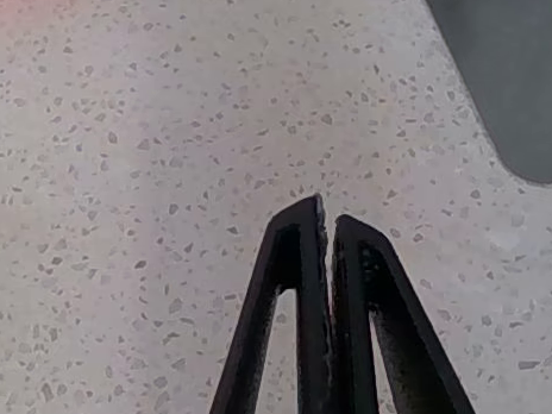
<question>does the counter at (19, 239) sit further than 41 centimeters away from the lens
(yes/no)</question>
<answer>no</answer>
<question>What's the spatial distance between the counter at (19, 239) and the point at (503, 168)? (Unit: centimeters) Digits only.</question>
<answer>17.8</answer>
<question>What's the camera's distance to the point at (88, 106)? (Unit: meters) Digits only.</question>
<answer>0.298</answer>
